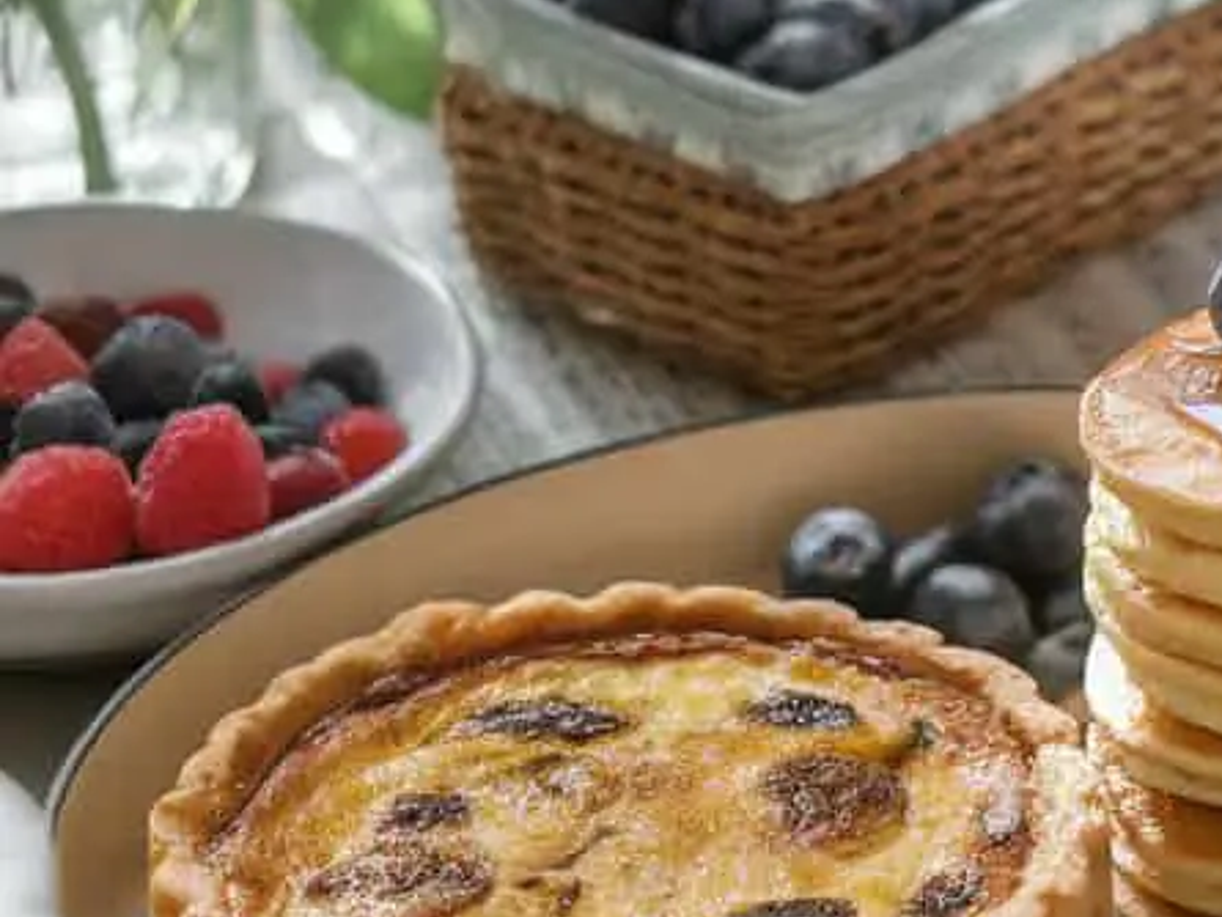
What's the camera's distance to the custard tart?
=> 101.5 cm
From this vantage point, how far off is the blueberry basket at (855, 157)?
=> 119.1 cm
what is distance between the custard tart at (627, 896) and the blueberry basket at (855, 157)
=> 20.6 cm
